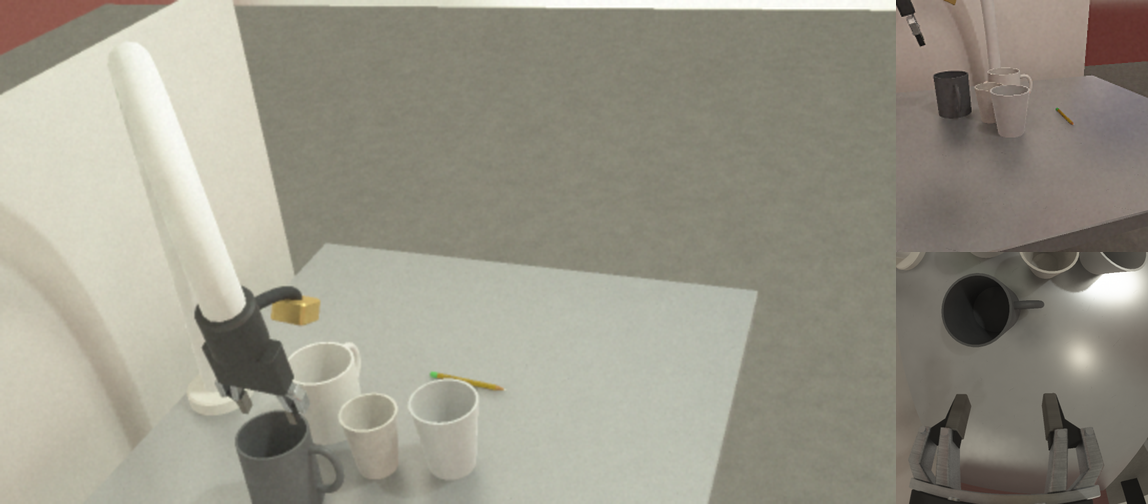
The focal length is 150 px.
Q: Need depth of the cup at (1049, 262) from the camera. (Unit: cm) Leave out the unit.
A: 20.0
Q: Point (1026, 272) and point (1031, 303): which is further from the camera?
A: point (1026, 272)
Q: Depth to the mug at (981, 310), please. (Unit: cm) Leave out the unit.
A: 24.3
